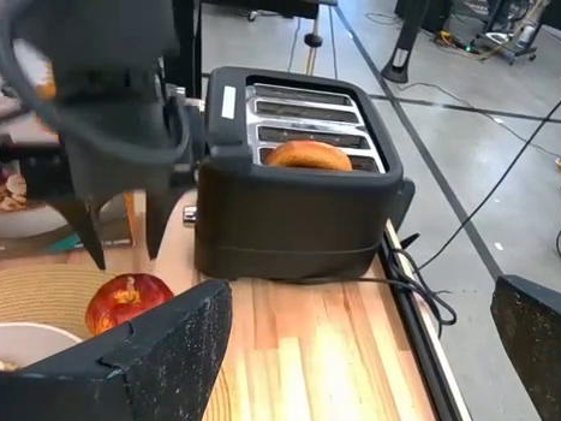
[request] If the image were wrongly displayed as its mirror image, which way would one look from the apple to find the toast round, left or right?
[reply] left
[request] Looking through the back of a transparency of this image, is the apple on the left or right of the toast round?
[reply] right
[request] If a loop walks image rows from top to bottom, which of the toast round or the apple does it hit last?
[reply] the apple
